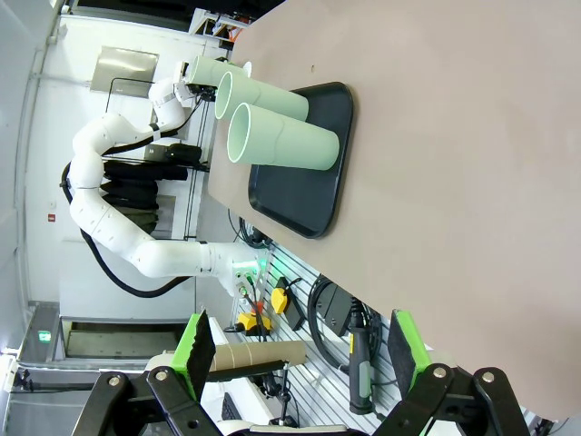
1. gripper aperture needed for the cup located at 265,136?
7.3 cm.
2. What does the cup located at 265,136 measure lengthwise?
17.1 cm.
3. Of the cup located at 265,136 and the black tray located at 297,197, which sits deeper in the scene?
The black tray.
